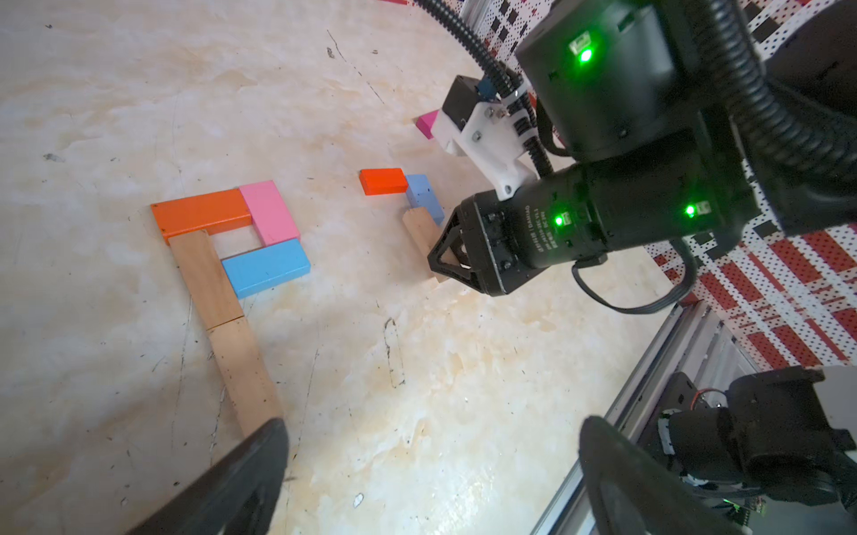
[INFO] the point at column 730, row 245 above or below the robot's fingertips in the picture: above
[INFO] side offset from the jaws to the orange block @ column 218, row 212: left by 6.9 inches
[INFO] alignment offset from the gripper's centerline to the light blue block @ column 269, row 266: left by 5.2 inches, down by 0.9 inches
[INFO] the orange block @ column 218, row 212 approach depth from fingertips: 6.8 inches
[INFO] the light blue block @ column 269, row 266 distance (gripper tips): 8.0 inches
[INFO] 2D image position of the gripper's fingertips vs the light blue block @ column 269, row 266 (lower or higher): lower
